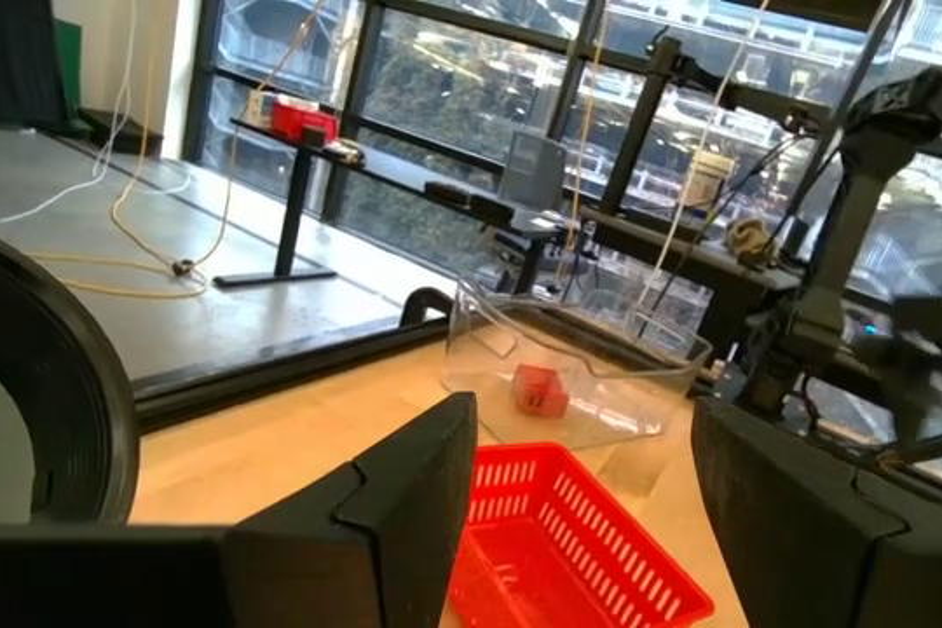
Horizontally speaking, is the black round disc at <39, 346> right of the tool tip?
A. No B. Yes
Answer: A. No
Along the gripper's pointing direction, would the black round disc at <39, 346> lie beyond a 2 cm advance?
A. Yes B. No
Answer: A. Yes
